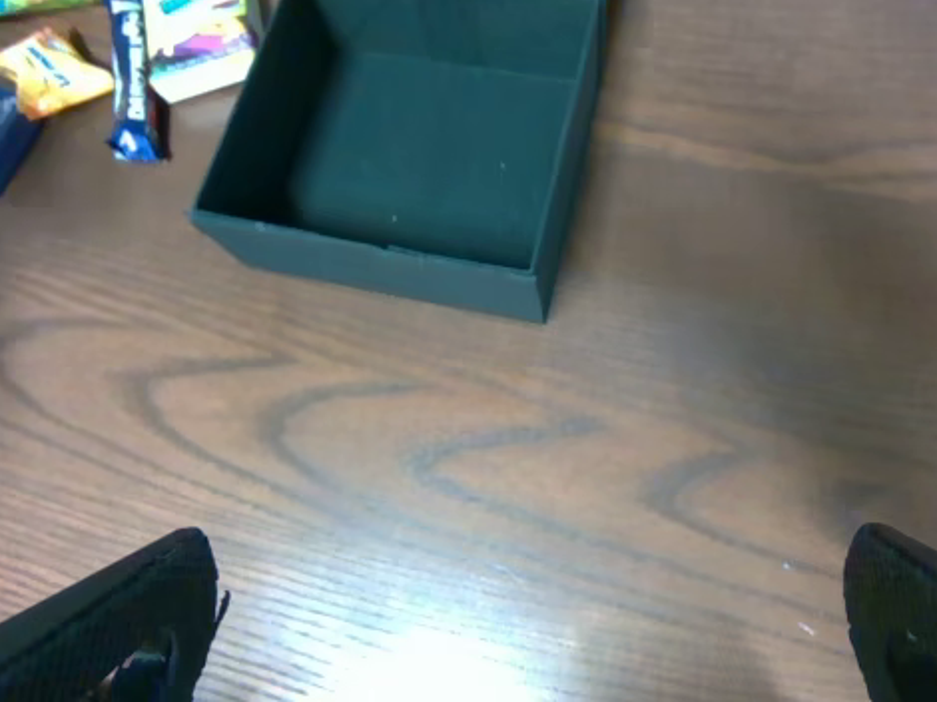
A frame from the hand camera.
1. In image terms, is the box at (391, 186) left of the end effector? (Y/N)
Y
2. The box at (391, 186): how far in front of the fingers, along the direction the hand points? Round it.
About 0.37 metres.
